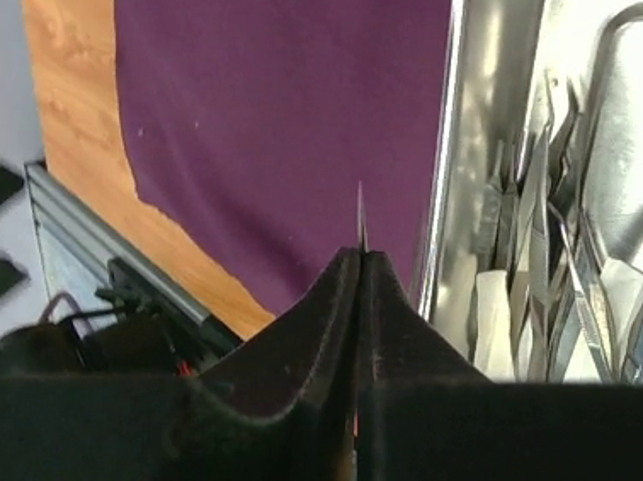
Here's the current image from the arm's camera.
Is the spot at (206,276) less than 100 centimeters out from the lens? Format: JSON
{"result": true}
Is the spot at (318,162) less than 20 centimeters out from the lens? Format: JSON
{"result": false}
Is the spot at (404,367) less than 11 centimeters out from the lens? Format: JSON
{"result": true}
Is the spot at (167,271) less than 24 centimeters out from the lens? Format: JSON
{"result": false}
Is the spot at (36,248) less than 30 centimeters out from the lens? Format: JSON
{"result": false}
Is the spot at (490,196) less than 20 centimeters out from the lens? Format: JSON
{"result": false}
